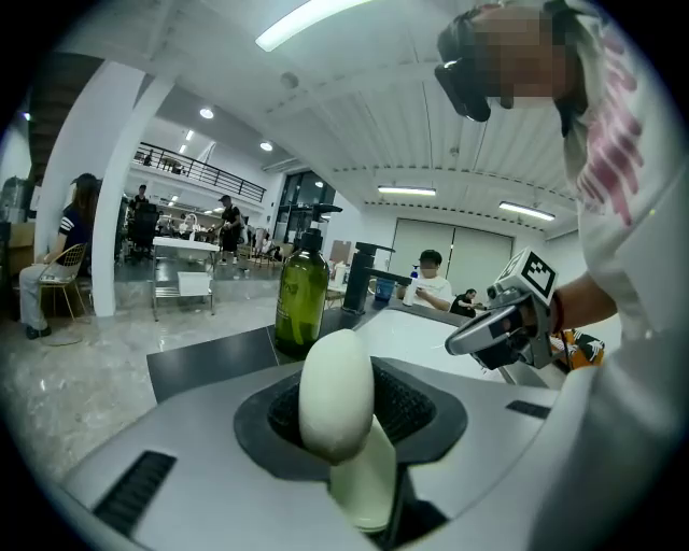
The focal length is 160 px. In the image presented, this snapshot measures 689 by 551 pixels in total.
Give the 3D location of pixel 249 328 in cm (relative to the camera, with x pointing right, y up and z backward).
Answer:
(-106.3, -56.6, -158.2)

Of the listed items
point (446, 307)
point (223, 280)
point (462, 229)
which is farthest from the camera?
point (462, 229)

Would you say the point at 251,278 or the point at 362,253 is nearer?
the point at 362,253

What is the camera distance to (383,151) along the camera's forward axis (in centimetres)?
233.6

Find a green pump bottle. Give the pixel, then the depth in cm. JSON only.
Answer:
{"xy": [303, 294], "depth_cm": 17.6}

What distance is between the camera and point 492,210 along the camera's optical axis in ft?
9.765

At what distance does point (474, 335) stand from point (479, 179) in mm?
3364

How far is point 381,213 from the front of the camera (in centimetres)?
485.1

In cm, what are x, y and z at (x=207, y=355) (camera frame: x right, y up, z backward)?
(-15.4, -8.7, -13.6)

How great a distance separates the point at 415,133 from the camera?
1757mm

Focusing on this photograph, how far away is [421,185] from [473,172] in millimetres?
1181

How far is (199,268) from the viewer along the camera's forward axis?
5.193 feet

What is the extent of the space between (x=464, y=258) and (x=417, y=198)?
2113 mm

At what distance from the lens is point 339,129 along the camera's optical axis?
6.576 feet

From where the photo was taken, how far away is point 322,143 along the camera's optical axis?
94.44 inches

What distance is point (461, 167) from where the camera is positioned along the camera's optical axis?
2089mm

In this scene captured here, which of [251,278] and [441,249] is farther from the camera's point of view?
[441,249]

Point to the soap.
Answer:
(336, 378)

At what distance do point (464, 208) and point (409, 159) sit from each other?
220.7 cm
